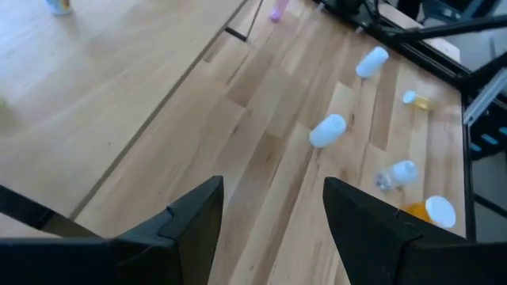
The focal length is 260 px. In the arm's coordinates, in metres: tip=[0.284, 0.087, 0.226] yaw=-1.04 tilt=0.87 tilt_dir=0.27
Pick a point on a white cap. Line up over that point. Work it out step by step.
White cap: at (439, 207)
Spot straight below the gripper: (205, 247)
Gap right in the picture ≈ 0.325 m
Gap up in the picture ≈ 0.057 m
Picture right, in the arm's axes = (cos(yaw), sin(yaw)) = (cos(-1.04), sin(-1.04)) = (0.506, -0.862)
Picture up, in the arm's axes = (-sin(yaw), cos(yaw)) = (0.862, 0.506)
Move = gap right × picture right + gap up × picture up = 0.325 × (0.506, -0.862) + 0.057 × (0.862, 0.506) = (0.214, -0.251) m
New position = tip + move = (0.284, 0.087) + (0.214, -0.251) = (0.498, -0.164) m
Distance to move = √(0.214² + (-0.251)²) = 0.330 m
Lined up already (within 0.02 m)? 0.330 ≥ 0.02, so no
